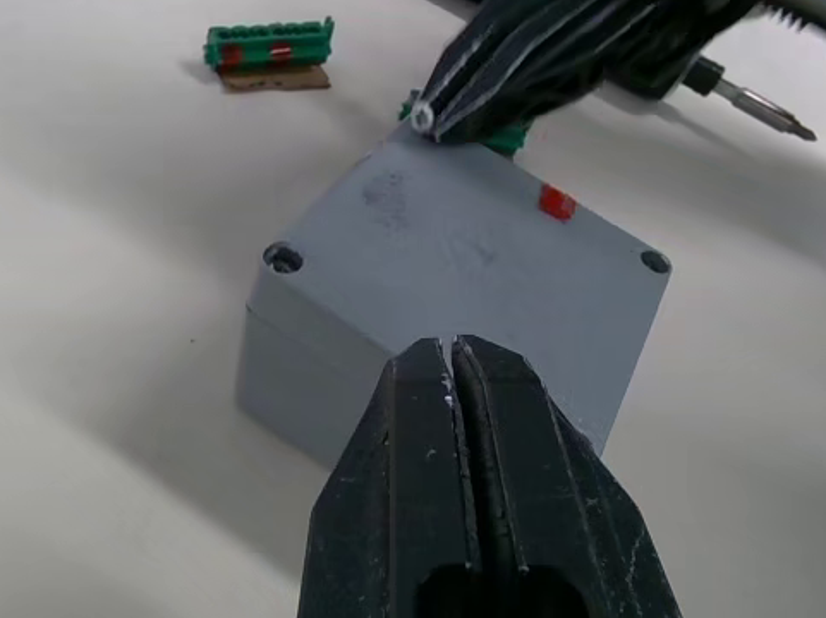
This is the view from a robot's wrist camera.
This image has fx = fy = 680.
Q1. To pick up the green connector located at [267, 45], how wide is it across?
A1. About 1.4 cm

